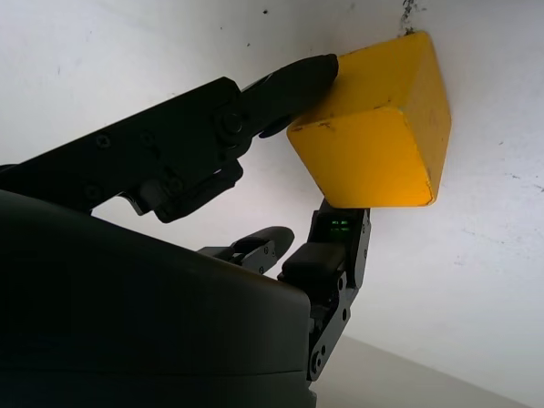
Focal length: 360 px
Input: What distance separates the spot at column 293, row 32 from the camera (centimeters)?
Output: The depth is 15.8 centimeters.
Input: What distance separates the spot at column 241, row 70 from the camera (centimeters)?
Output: The depth is 18.8 centimeters.
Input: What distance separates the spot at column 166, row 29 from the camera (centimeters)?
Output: The depth is 18.4 centimeters.
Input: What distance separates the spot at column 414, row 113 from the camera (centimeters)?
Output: The depth is 11.8 centimeters.
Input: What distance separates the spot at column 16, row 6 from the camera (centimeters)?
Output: The depth is 21.1 centimeters.
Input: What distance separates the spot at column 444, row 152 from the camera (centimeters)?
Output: The depth is 14.8 centimeters.
